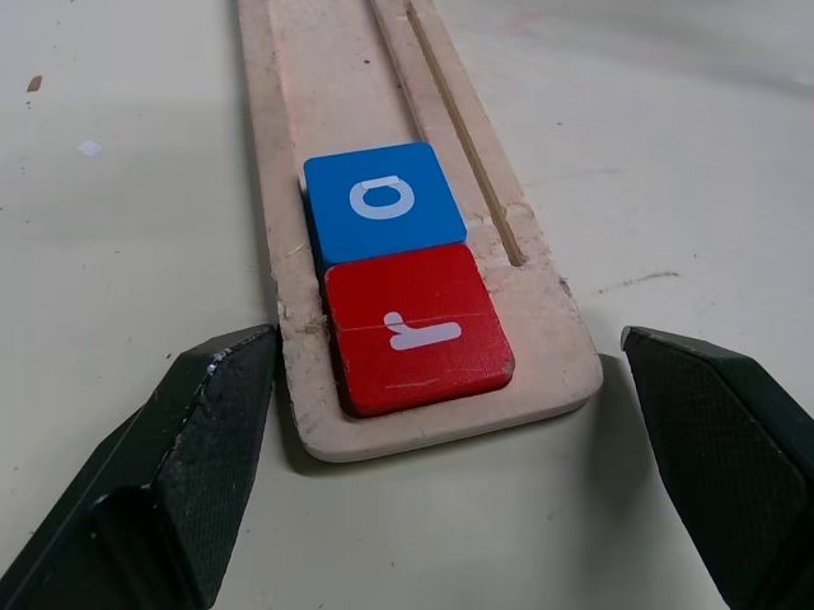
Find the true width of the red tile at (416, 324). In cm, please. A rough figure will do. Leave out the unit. 3
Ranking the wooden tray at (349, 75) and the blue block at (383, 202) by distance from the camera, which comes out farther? wooden tray
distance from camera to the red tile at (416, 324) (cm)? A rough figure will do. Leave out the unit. 9
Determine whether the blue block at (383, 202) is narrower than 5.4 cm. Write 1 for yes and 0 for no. 1
